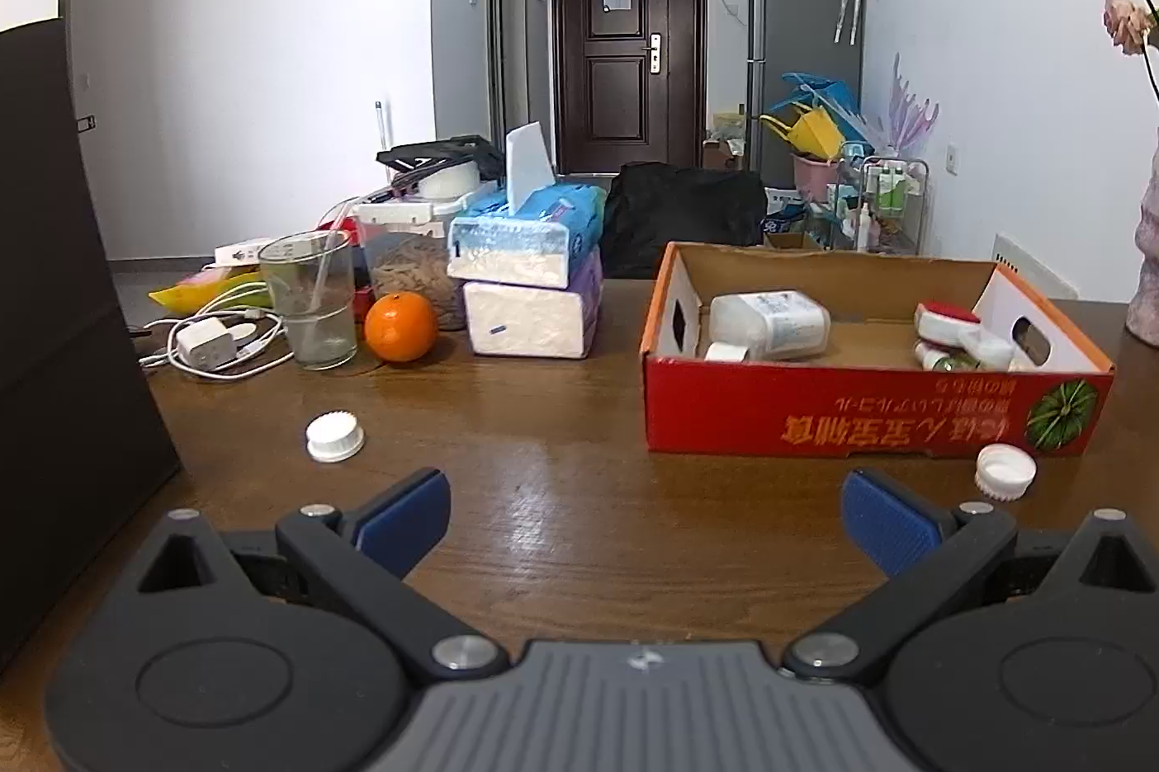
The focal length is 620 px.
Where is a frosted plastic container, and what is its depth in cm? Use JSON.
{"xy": [768, 323], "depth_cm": 48.8}
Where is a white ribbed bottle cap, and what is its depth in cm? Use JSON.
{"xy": [337, 435], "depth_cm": 38.4}
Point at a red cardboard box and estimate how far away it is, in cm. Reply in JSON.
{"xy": [864, 394], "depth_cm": 36.5}
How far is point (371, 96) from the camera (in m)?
2.564
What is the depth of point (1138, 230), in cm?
53.8
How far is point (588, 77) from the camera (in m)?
4.608
